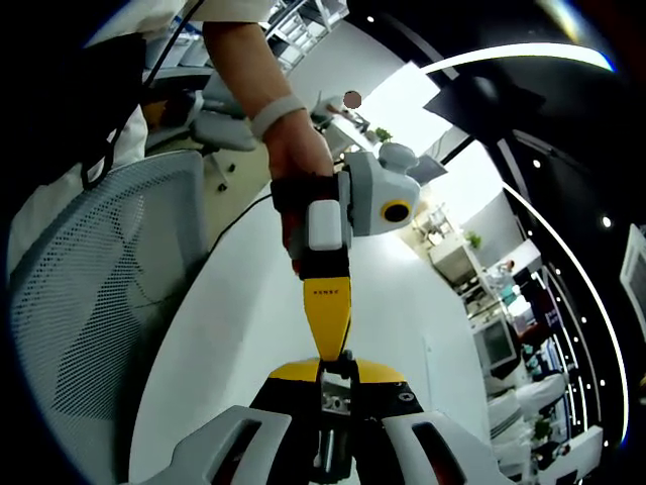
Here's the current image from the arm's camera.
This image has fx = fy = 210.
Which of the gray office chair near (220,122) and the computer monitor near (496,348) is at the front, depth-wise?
gray office chair
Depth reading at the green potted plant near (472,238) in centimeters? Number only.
386.4
